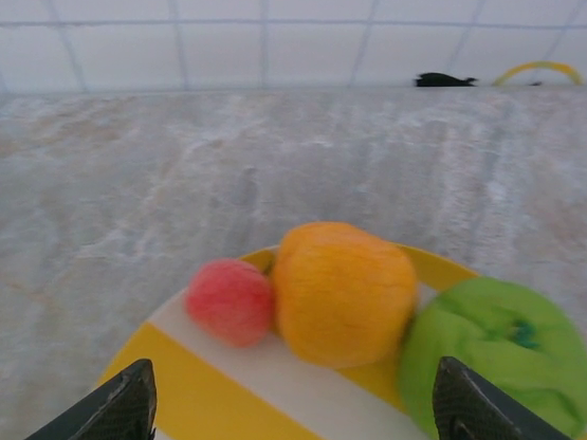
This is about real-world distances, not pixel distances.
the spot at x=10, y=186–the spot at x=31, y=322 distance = 3.7 inches
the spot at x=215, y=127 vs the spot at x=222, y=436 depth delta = 4.0 inches
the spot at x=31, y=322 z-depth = 8.2 inches
